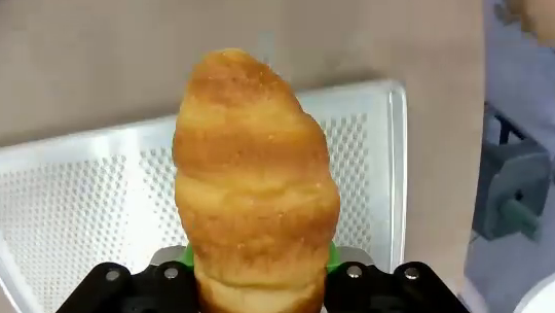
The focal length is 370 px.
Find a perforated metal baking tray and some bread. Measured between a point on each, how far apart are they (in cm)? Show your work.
Perforated metal baking tray: at (58, 206), depth ≈ 28.3 cm
Bread: at (259, 201), depth ≈ 9.1 cm
Gap in the image plane ≈ 18.2 cm
Depth gap = 28.3 − 9.1 = 19.2 cm
Total distance = √(gap in the image plane² + depth gap²) = √(18.2² + 19.2²) = 26.5 cm
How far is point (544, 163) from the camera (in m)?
0.85
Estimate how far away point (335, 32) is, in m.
0.26
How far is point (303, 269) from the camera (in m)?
0.09
